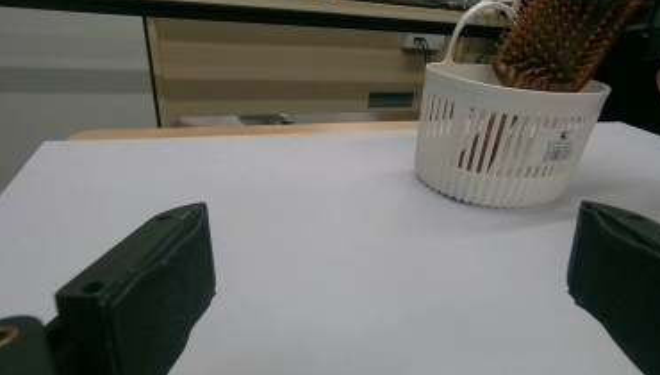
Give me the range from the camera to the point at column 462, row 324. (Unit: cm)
~20.1 cm

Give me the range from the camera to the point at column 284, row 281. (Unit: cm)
~22.5 cm

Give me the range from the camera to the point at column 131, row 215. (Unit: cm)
~27.9 cm

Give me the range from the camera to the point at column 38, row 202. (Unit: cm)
~28.6 cm

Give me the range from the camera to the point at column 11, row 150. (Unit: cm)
~123.3 cm

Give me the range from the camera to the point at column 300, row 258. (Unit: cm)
~24.5 cm

